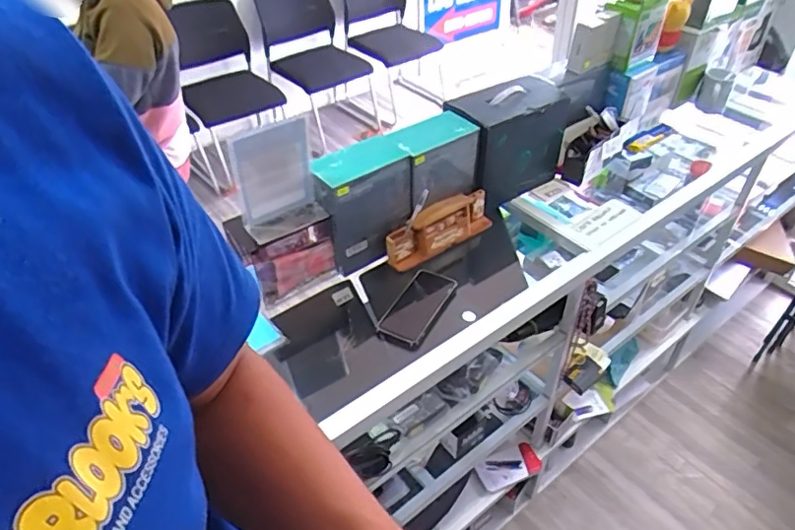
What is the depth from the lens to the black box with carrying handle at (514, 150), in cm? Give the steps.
Opposite edges: (544, 79), (489, 209)
Actual size parallel to the image plane ≈ 28.9 cm
Apparent size = √((544 − 489)² + (209 − 79)²) = 141 px
Focal length ≈ 560 px
Distance = focal length × actual size ÷ apparent size = 560 × 28.9 ÷ 141 = 114.8 cm
